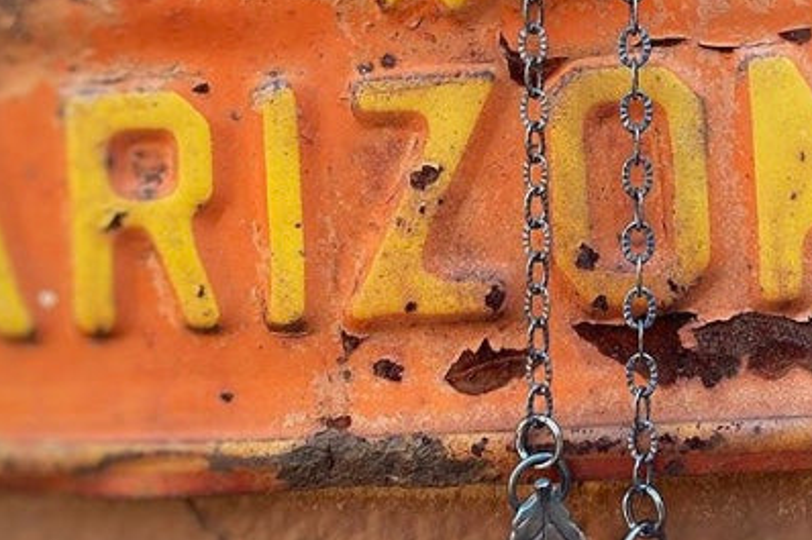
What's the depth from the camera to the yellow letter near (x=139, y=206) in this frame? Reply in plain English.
The scene depth at the yellow letter near (x=139, y=206) is 21.8 cm.
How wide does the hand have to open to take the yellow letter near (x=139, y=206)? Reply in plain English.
For the yellow letter near (x=139, y=206), the width is 1.6 cm.
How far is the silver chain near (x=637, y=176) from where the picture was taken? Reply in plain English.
In this image, the depth of the silver chain near (x=637, y=176) is roughly 21.1 cm.
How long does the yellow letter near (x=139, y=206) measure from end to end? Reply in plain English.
Physically, the yellow letter near (x=139, y=206) is about 2.7 cm in length.
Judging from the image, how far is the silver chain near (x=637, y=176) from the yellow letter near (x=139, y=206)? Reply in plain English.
The silver chain near (x=637, y=176) and the yellow letter near (x=139, y=206) sit about 5.7 cm from each other.
